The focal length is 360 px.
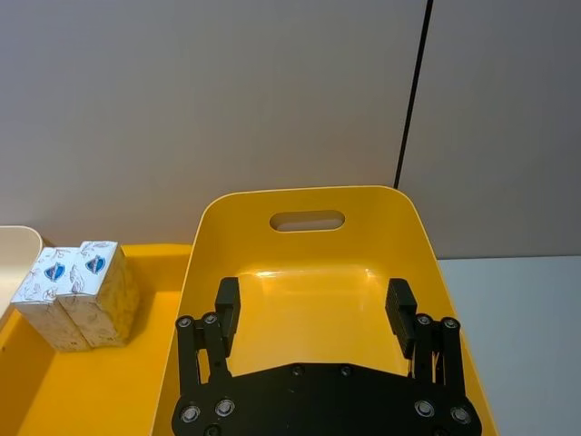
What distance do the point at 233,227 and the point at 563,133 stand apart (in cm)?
31.7

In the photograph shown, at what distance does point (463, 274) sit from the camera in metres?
0.41

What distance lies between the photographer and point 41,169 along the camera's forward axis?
0.34 m

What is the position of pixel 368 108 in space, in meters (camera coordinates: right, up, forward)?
(0.063, 0.090, 0.293)

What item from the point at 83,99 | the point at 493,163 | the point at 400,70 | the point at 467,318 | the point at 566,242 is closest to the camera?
the point at 400,70

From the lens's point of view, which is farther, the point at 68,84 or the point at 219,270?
the point at 219,270

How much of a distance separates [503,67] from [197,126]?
0.25 metres

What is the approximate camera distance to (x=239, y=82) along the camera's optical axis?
279mm

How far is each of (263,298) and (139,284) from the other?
14.1 cm

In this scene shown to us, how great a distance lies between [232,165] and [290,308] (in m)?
0.17

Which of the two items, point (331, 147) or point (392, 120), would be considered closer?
point (392, 120)

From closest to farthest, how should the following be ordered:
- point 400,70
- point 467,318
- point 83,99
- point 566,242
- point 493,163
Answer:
point 400,70 < point 83,99 < point 493,163 < point 467,318 < point 566,242

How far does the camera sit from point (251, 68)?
271 mm

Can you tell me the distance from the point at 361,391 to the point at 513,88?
27.5 centimetres

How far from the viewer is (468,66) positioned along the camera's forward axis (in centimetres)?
26.6

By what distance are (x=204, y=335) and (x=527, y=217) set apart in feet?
1.23

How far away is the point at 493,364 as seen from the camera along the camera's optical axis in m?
0.34

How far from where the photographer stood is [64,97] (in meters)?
0.29

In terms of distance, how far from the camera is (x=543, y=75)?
270 mm

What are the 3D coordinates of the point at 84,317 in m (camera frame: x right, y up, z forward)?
(-0.189, -0.091, 0.324)

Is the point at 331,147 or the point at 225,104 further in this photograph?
the point at 331,147

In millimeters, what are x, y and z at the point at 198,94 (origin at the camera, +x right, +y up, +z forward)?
(-75, 99, 287)

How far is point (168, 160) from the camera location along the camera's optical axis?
1.098 feet
